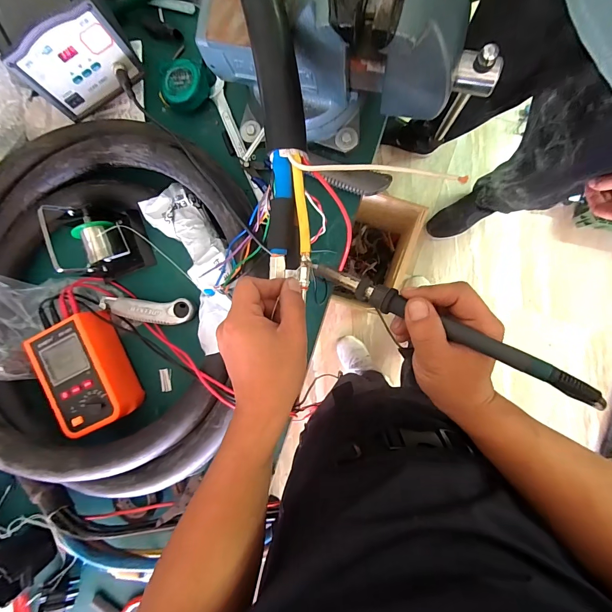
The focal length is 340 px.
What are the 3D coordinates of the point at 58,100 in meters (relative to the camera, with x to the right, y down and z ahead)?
(-0.335, -0.280, 0.454)

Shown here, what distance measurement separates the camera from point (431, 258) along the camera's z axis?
1.25 meters

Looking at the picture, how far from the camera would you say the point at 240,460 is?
0.27 meters

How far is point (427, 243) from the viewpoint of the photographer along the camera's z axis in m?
1.25

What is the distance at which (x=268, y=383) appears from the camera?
0.27 m

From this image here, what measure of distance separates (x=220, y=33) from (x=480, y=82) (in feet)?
0.90

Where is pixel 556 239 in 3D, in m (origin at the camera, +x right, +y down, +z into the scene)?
(0.898, -0.240, 1.216)

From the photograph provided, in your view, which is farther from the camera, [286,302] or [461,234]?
[461,234]

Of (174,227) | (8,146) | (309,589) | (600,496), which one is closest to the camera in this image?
(309,589)

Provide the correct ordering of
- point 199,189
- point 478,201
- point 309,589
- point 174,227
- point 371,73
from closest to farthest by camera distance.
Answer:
point 309,589 < point 371,73 < point 199,189 < point 174,227 < point 478,201

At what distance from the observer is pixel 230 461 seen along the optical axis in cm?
27.0

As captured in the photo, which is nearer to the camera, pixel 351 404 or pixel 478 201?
pixel 351 404

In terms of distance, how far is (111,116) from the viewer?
0.51m

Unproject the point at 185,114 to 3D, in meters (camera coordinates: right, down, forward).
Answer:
(-0.178, -0.283, 0.495)

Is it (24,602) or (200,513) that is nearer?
(200,513)

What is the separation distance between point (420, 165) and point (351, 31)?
1100 millimetres

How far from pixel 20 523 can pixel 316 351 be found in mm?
959

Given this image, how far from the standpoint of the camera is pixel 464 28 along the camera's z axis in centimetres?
32.0

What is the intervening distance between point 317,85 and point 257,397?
0.35 m

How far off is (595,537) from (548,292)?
1.22m

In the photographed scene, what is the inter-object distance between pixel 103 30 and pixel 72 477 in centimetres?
56.2

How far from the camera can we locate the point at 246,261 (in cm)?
40.6

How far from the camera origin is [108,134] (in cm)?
46.5
